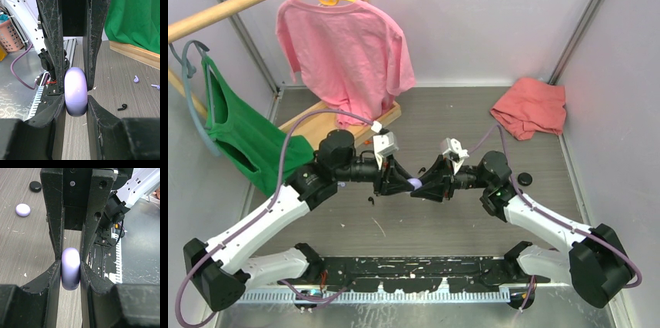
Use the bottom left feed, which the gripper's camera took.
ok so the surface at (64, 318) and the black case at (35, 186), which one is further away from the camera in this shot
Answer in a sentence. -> Of the two, the surface at (64, 318) and the black case at (35, 186), the farther is the black case at (35, 186).
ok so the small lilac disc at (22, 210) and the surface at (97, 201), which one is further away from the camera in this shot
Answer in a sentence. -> Of the two, the small lilac disc at (22, 210) and the surface at (97, 201), the farther is the small lilac disc at (22, 210).
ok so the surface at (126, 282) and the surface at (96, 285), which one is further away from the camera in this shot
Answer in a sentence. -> Of the two, the surface at (126, 282) and the surface at (96, 285), the farther is the surface at (126, 282).
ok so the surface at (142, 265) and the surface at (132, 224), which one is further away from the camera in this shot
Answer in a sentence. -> Of the two, the surface at (142, 265) and the surface at (132, 224), the farther is the surface at (132, 224).
